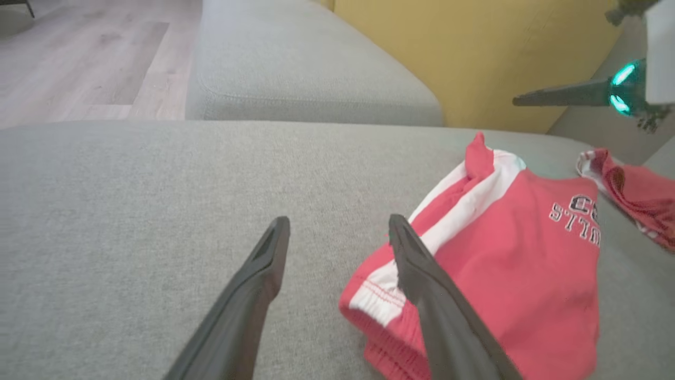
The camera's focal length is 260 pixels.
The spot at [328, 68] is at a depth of 54 cm.
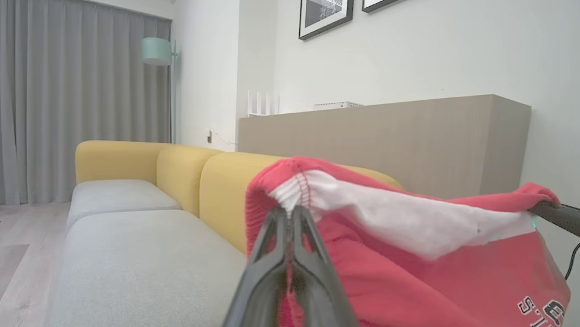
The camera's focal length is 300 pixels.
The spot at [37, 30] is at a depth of 289 cm.
